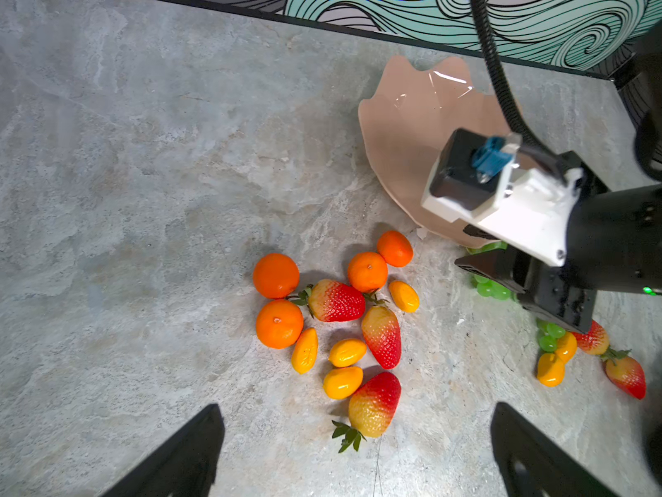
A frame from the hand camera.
Compute the lateral displacement of the red strawberry at (381, 325) from the center of the fingertips. Report lengths in cm. It comes to 2.6 centimeters right.
In this picture, how far from the camera is the red strawberry at (381, 325) in cm? The depth is 27.8 centimeters.
